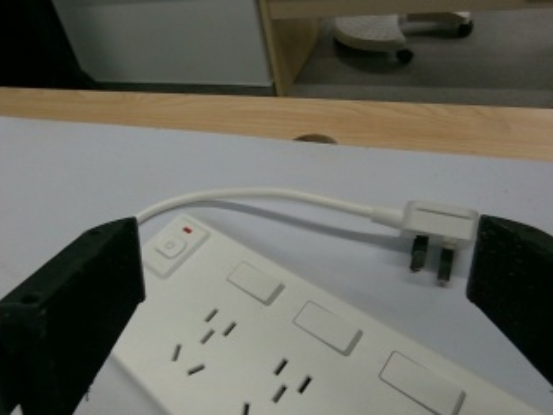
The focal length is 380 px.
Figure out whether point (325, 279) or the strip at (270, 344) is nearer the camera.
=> strip at (270, 344)
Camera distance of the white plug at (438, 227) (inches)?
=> 7.5
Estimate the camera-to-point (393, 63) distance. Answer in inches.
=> 63.9
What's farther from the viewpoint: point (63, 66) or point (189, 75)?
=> point (189, 75)
